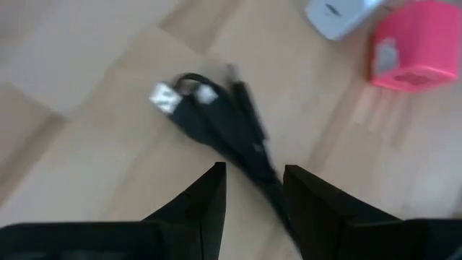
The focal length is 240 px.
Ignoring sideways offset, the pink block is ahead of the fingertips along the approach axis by 2.8 centimetres.
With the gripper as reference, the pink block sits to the right.
